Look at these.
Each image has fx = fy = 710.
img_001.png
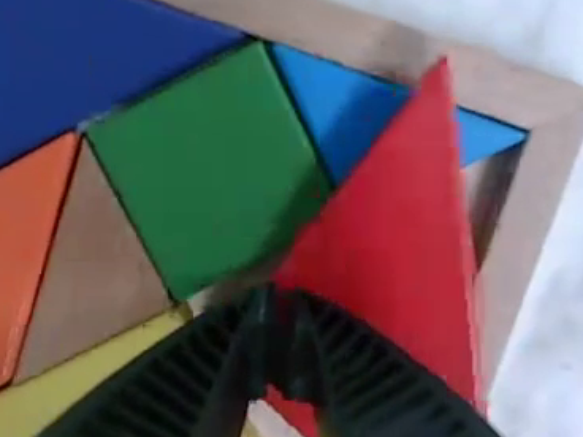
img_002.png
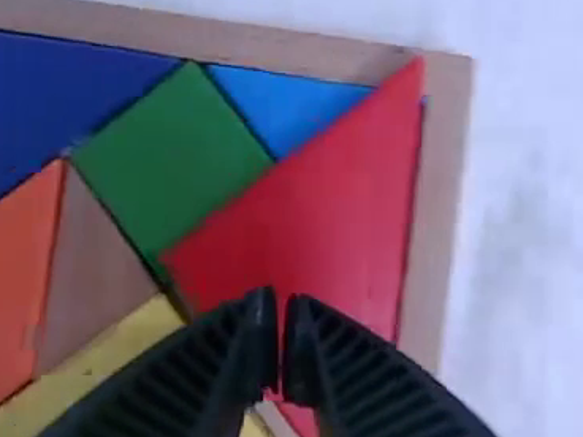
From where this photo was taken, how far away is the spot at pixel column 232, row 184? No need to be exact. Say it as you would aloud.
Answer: fifteen centimetres
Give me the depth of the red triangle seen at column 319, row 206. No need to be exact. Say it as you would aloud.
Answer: fifteen centimetres
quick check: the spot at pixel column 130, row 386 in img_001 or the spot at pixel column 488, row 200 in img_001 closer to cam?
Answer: the spot at pixel column 130, row 386 in img_001
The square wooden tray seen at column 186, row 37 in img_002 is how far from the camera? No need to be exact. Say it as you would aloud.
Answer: sixteen centimetres
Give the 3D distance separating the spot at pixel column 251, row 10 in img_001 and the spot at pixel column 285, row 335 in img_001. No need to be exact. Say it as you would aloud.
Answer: five centimetres
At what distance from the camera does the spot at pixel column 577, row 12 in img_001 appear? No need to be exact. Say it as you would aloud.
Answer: thirteen centimetres
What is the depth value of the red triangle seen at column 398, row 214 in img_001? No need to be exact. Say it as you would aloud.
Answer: eleven centimetres
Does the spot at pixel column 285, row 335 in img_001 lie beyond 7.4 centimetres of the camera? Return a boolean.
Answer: true
